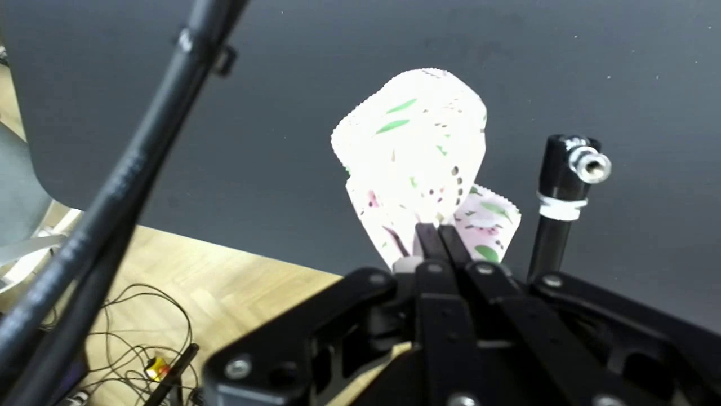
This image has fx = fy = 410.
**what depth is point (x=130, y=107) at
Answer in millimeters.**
About 556 millimeters

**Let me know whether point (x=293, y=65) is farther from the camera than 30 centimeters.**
Yes

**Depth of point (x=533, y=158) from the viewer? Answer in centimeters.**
About 48.7 centimeters

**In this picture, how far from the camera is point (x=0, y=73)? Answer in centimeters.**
About 143.9 centimeters

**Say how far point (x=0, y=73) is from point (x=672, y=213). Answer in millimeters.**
About 1941 millimeters

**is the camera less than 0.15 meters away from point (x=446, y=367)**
Yes

